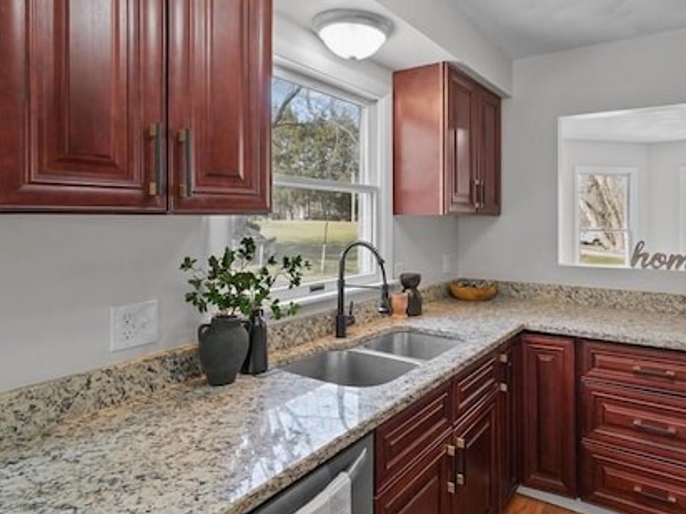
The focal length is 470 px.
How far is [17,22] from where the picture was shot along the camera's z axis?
0.95 m

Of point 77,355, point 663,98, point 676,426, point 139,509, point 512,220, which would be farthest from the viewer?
point 512,220

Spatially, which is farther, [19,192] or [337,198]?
[337,198]

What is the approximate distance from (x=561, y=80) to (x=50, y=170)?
2.67 meters

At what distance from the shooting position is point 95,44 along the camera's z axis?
1.05m

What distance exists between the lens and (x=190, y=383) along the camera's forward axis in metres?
1.57

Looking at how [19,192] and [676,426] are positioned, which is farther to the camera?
[676,426]

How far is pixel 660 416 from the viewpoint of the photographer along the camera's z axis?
1919mm

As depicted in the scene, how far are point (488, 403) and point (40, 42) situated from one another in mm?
1860

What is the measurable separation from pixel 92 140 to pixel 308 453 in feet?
2.66

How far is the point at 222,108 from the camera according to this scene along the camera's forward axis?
4.23 ft

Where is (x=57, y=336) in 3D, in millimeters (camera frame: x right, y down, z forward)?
(-698, 192, 1328)

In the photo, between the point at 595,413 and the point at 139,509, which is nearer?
the point at 139,509

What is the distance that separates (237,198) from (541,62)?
2.31m

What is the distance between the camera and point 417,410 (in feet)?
4.82

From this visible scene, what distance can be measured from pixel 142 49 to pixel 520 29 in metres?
2.02

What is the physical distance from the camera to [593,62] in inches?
99.2

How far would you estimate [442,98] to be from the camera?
7.57 feet

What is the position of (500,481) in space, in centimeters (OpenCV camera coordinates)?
(72, 101, 211)

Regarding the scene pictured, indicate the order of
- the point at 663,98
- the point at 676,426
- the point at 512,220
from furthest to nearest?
the point at 512,220, the point at 663,98, the point at 676,426

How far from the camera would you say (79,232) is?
1.35 m

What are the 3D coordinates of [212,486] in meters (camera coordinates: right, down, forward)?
(-0.24, 0.43, 0.99)

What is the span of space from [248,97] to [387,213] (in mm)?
1271
